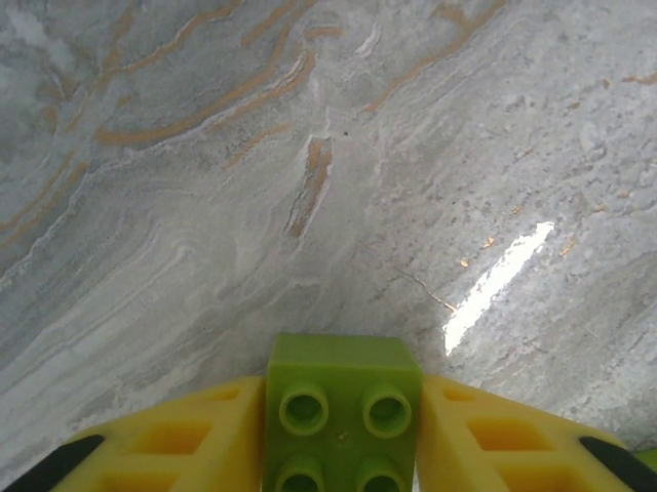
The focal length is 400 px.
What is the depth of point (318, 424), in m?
0.079
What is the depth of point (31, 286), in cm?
9.4
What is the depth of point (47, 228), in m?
0.093
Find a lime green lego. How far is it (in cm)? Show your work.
Position in the image: (343, 394)
Edge pixels: (266, 412), (418, 418)
Span in the image = √((418 − 266)² + (418 − 412)²) = 152 px
Actual span ≈ 3.1 cm
Depth = focal length × actual span / span in the image = 400 × 3.1 / 152 = 8.2 cm
